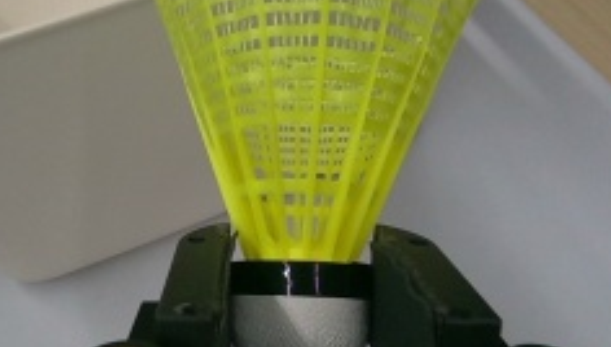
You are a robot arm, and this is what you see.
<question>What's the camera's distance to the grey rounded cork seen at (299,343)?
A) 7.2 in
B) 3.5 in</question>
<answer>B</answer>
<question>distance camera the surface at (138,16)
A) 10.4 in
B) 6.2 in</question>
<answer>B</answer>
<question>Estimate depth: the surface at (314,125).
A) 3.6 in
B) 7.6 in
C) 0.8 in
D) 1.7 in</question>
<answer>A</answer>
